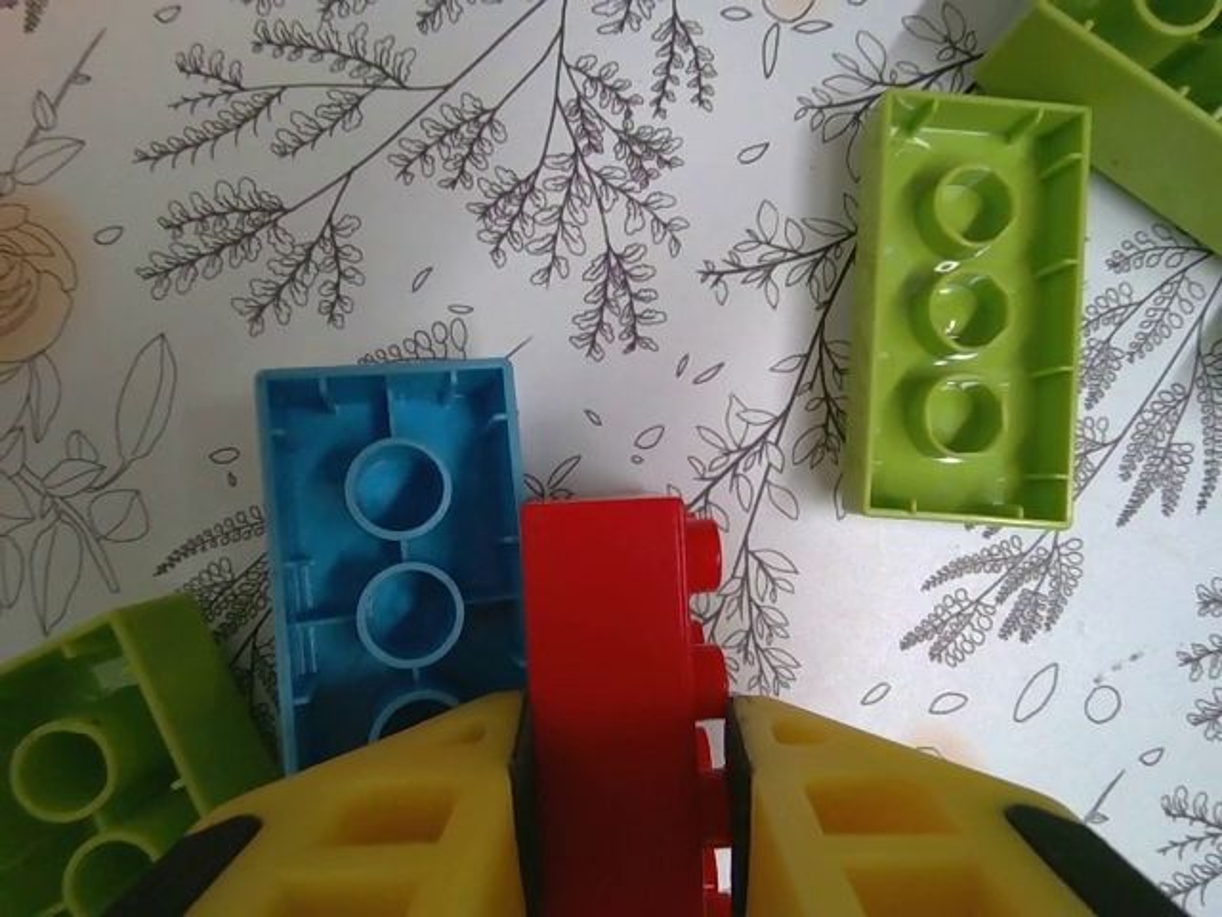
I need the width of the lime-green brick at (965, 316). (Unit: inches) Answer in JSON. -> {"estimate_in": 1.3}
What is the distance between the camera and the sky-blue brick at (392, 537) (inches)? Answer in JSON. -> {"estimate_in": 4.0}
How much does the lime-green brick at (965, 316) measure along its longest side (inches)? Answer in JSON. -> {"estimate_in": 2.5}
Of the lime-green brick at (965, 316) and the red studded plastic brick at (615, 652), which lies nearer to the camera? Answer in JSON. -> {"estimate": "red studded plastic brick"}
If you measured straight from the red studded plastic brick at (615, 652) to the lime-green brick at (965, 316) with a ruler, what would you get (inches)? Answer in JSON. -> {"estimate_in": 3.1}
